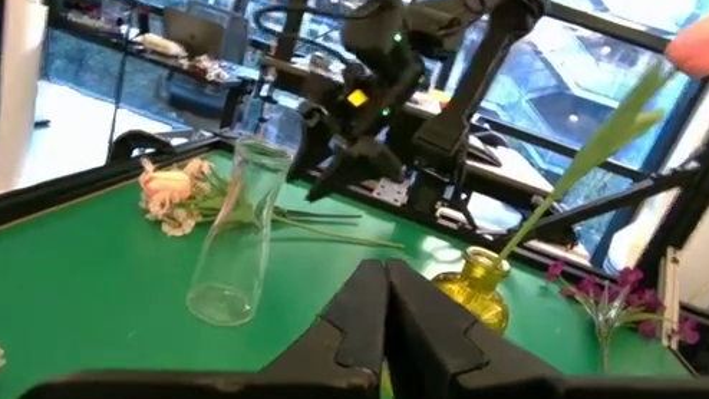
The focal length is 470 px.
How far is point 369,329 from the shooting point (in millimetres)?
70

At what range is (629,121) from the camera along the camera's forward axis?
282mm

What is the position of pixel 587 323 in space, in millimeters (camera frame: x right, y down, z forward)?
(307, 164, 622)

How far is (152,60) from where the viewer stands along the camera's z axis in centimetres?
201.7

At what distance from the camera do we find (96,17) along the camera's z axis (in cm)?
224.1

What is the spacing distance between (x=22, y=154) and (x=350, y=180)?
2.163 metres

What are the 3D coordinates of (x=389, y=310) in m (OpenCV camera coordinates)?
(0.006, 0.020, 0.085)

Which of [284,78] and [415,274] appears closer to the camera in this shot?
[415,274]

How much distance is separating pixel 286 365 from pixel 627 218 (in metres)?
3.405

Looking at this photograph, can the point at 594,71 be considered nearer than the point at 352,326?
No

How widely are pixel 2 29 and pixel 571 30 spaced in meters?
3.137

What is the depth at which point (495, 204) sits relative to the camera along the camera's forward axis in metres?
1.080

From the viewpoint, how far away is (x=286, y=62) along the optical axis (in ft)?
3.761

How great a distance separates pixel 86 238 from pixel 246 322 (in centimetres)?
17.1

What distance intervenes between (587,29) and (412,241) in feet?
9.769

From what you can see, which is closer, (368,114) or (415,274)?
(415,274)

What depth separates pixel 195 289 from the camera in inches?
14.02

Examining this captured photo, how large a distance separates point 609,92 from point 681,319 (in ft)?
9.321

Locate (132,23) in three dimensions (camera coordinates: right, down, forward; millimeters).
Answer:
(-1092, -864, 2231)

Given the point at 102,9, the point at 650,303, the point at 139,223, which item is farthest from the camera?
the point at 102,9

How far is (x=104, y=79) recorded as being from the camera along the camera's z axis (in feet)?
10.537

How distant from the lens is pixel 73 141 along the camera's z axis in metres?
2.722

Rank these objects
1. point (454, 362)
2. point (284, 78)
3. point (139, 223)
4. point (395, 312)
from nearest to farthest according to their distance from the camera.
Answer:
point (454, 362)
point (395, 312)
point (139, 223)
point (284, 78)
